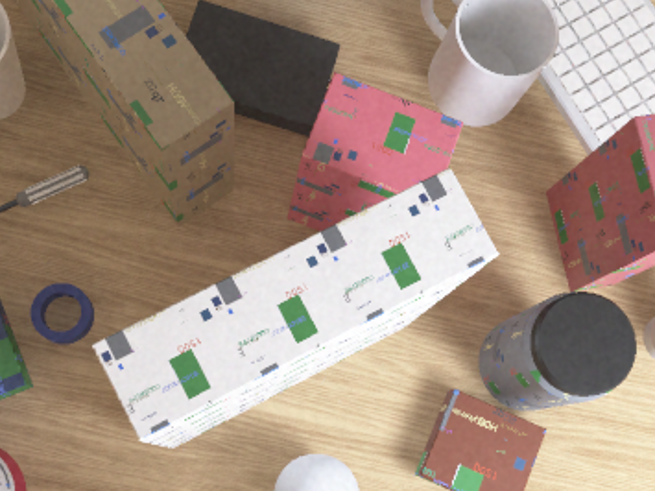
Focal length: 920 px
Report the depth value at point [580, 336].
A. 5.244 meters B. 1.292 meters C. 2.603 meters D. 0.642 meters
D.
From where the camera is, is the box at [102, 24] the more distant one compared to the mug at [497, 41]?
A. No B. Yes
A.
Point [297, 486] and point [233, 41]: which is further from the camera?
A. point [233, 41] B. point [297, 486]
A.
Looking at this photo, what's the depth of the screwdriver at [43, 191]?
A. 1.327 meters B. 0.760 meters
B.
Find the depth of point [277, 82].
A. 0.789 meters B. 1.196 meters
A.
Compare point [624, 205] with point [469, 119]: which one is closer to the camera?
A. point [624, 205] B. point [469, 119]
A.
